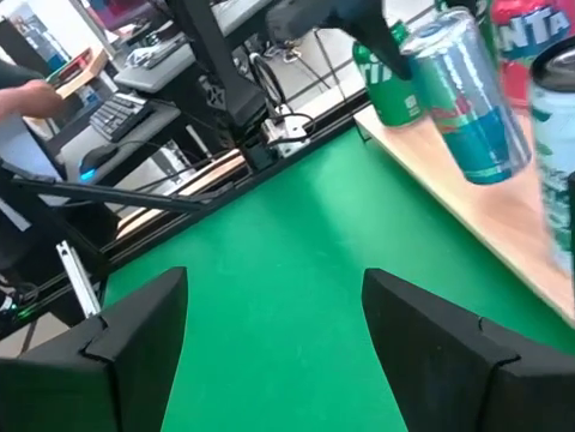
[request] Estimate how far from the lens the slim blue-and-silver can at (x=458, y=90) is. Answer in cm. Round it. Digits only.
[reply] 28
[request] How far ahead along the tool axis is the red canned beverage at (x=532, y=23) from the TCP? Answer in cm. Round it. Digits only.
[reply] 28
[request] How far must the arm move sideways so the gripper is aligned with the slim blue-and-silver can at (x=458, y=90)? Answer in cm. Round it. Digits only. Count right as positive.
[reply] +15
[request] How big a vertical shift, in the gripper's frame, aims the gripper at the red canned beverage at (x=532, y=23)? Answer in cm. Round it. Digits only. Positive means down.
[reply] -10
[request] Which way, and how far, should the hand shift sideways to be centered on the red canned beverage at (x=532, y=23)? Answer in cm. Round it. Digits only. Positive means right.
[reply] +24
